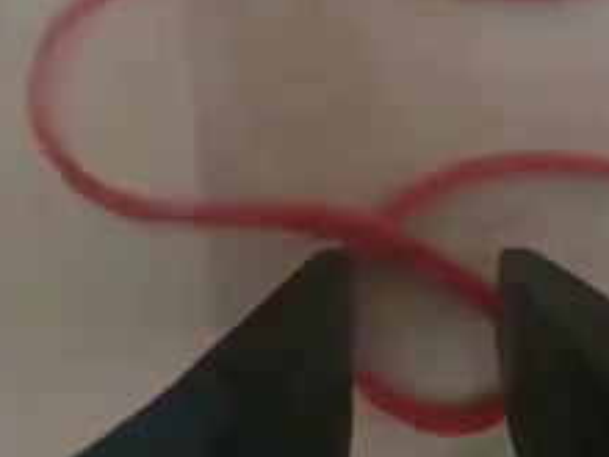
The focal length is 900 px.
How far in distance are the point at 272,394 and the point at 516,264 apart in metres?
0.041

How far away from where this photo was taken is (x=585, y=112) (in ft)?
0.339

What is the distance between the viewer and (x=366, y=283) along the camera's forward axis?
0.108 m

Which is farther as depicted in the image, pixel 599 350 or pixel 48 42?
pixel 48 42

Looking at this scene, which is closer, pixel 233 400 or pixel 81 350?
pixel 233 400

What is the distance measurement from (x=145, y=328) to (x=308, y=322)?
3.0 cm

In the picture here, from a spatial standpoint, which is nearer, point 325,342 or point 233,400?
point 233,400

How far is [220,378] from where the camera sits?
2.92 inches

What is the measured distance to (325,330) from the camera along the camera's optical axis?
3.76 inches

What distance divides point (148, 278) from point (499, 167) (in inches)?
1.72

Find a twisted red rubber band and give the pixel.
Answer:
(441, 23)

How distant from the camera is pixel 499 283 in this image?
10.4cm

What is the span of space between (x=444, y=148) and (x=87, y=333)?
48mm

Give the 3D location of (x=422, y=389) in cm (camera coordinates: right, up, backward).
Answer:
(1.5, -2.0, -11.3)

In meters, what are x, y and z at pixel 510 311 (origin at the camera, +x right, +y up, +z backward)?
(0.022, -0.009, -0.097)

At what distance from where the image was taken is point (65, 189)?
10.5cm

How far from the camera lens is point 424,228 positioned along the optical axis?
0.107 m

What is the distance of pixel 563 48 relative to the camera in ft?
0.332
